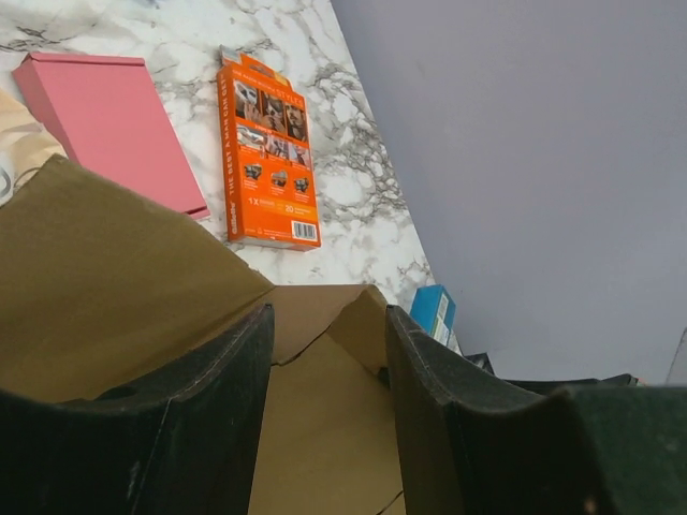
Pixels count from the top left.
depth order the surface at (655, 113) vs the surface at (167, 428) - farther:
The surface at (655, 113).
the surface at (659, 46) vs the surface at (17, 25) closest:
The surface at (17, 25).
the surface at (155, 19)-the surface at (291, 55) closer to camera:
The surface at (155, 19).
